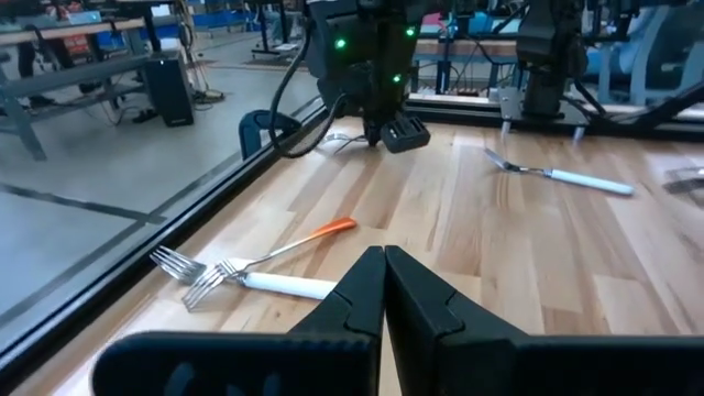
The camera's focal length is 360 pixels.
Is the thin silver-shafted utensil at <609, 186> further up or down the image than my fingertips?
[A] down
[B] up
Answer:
B
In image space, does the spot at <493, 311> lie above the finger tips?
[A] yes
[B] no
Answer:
B
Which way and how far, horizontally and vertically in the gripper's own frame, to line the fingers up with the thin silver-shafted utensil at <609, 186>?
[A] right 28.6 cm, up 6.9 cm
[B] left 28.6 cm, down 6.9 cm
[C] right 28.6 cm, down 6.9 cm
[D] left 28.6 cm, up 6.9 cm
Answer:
C
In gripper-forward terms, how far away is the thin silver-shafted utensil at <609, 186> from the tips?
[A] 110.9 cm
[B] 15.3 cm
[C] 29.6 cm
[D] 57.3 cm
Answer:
C
